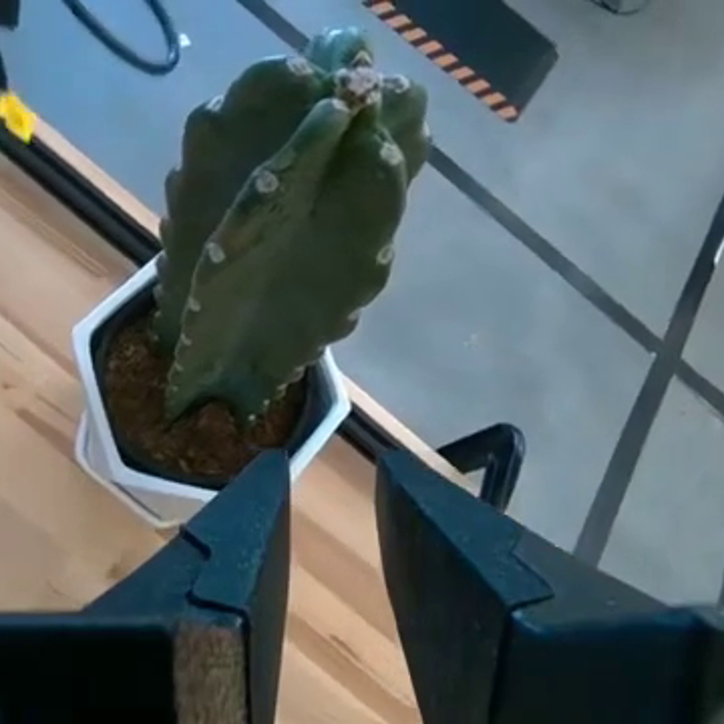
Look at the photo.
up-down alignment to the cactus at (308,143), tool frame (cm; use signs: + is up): 5.1
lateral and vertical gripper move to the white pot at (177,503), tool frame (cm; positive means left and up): 5.8, -11.6
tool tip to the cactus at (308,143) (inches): 2.7
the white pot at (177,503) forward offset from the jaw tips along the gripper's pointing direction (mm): 173
